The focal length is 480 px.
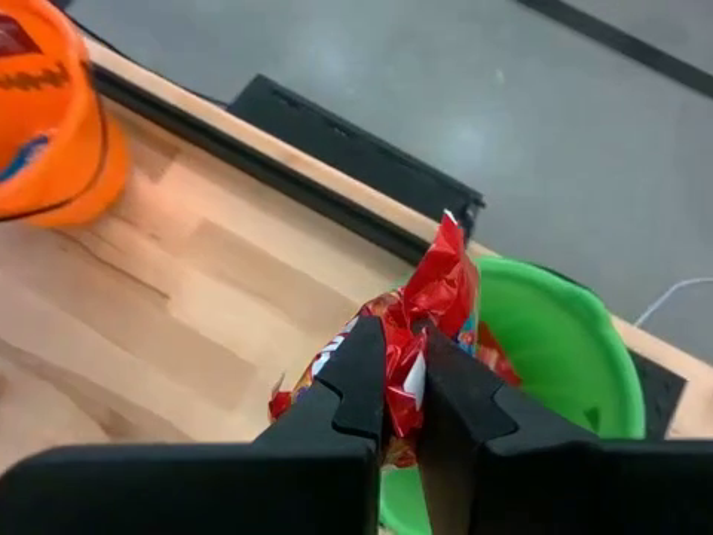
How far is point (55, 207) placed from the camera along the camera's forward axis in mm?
343

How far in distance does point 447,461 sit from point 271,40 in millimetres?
1537

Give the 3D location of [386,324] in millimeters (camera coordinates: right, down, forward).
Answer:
(7, 12, 103)

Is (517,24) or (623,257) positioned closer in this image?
(623,257)

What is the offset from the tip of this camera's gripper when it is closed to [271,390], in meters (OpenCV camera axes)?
(-0.081, 0.083, 0.288)

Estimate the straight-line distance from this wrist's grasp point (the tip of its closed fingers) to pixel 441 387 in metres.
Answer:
0.034

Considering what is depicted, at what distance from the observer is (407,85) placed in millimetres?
1380

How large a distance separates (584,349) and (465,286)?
0.210 m

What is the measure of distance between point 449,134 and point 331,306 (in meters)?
1.056

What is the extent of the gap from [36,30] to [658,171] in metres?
1.444

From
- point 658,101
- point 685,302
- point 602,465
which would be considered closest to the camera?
point 602,465

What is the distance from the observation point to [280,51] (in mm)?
1409

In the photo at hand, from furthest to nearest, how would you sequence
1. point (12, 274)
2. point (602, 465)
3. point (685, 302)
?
point (685, 302)
point (12, 274)
point (602, 465)

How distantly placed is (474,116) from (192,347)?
117.0cm

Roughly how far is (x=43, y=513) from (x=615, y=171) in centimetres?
150.6

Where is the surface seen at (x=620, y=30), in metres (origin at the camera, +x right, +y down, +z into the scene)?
(0.786, -0.705, 1.411)

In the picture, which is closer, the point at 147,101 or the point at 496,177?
the point at 147,101

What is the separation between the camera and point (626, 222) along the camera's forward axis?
4.217ft

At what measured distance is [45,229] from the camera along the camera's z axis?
1.405ft

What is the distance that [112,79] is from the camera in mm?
448

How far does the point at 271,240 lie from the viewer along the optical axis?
424mm

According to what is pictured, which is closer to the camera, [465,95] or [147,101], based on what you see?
[147,101]

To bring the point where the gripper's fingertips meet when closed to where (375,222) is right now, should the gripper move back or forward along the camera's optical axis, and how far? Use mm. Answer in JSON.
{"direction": "forward", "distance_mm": 303}

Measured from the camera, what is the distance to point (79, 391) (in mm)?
398

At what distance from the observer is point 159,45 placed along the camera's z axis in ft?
4.647

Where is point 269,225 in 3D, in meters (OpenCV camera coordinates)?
(-0.077, -0.038, 0.427)

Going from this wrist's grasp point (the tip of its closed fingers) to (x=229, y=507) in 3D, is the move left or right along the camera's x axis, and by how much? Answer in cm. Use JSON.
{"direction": "left", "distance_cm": 2.0}
